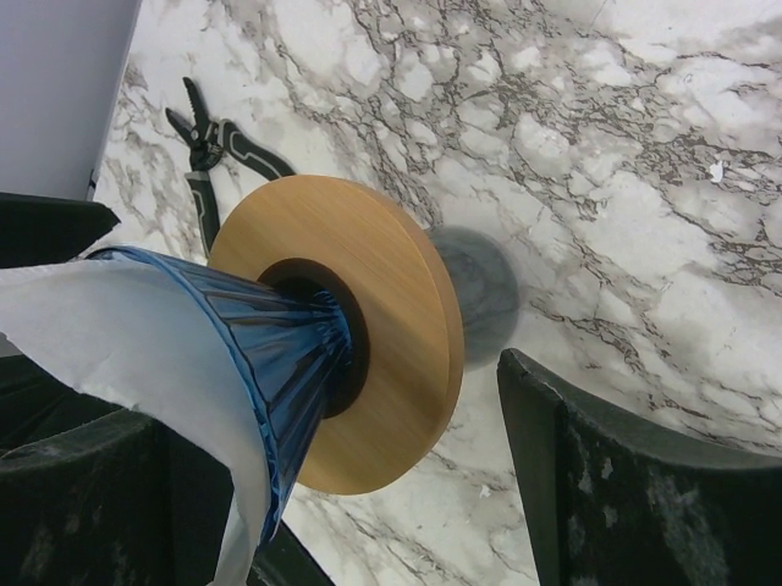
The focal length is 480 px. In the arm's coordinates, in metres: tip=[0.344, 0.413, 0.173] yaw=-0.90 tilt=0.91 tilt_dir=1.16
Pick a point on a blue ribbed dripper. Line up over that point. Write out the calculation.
Blue ribbed dripper: pixel (288, 344)
Going straight down, the gripper lands at: (375, 359)
Gap right in the picture ~ -0.014 m
Gap up in the picture ~ 0.007 m
Picture right, in the arm's axes = (cos(yaw), sin(yaw)) = (cos(-0.90), sin(-0.90)) = (0.622, -0.783)
Picture up, in the arm's axes = (-sin(yaw), cos(yaw)) = (0.783, 0.622)
Move = gap right * picture right + gap up * picture up = -0.014 * (0.622, -0.783) + 0.007 * (0.783, 0.622) = (-0.003, 0.015) m
Target = tip + move = (0.344, 0.413) + (-0.003, 0.015) = (0.341, 0.428) m
Distance to move = sqrt((-0.003)**2 + 0.015**2) = 0.015 m
Lined up before the move (within 0.02 m)? 0.015 < 0.02, so yes
